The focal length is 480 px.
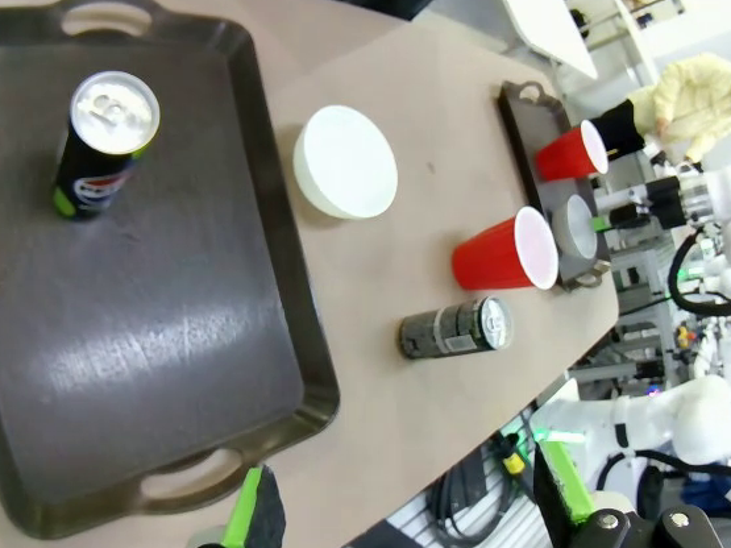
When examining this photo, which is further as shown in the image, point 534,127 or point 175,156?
point 534,127

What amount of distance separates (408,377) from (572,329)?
17.73 inches

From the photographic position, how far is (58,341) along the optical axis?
279mm

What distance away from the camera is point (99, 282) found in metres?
0.31

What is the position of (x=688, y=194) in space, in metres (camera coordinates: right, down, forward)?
(0.539, -0.137, 0.666)

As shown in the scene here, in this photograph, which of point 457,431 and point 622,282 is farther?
point 622,282

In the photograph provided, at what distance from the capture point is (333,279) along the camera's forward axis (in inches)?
18.18

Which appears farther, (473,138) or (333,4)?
(473,138)

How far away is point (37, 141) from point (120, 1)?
0.464 ft

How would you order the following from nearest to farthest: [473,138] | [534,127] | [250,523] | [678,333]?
[250,523], [473,138], [534,127], [678,333]

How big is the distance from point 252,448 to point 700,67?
8.035 ft

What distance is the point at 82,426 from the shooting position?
27.7 centimetres

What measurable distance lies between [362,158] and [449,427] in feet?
1.04

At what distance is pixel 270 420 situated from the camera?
380 mm

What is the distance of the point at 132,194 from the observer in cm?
33.6

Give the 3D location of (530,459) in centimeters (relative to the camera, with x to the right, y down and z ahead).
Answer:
(32.6, 36.9, 86.5)

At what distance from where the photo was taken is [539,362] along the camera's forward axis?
70.1cm

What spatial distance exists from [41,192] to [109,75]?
0.400 ft

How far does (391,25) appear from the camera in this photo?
2.045 feet

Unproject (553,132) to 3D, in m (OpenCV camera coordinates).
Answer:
(0.399, -0.304, 0.936)

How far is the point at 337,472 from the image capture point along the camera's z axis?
1.359 ft

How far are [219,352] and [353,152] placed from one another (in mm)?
221

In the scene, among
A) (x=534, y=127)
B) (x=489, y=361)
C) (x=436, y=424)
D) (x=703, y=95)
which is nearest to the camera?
(x=436, y=424)
